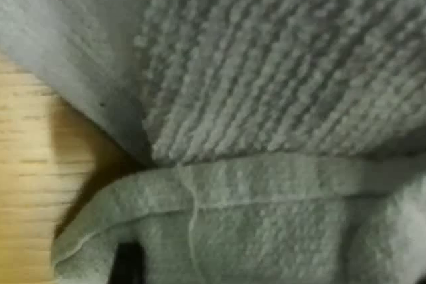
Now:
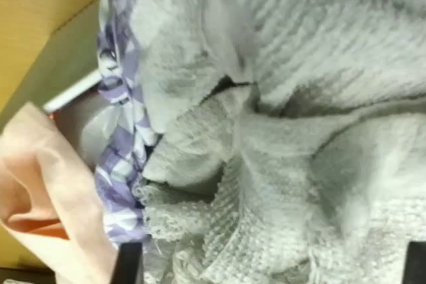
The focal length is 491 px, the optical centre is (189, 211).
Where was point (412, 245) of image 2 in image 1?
moved
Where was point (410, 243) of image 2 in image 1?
moved
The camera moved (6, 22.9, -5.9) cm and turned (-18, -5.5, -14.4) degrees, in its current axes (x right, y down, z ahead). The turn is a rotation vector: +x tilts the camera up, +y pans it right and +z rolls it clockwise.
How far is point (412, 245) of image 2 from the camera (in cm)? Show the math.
Same point in image 1: it moved, so can't triangulate
Depth by eye ≈ 15.8 cm
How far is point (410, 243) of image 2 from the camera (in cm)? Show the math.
Same point in image 1: it moved, so can't triangulate
Depth by eye ≈ 16.0 cm
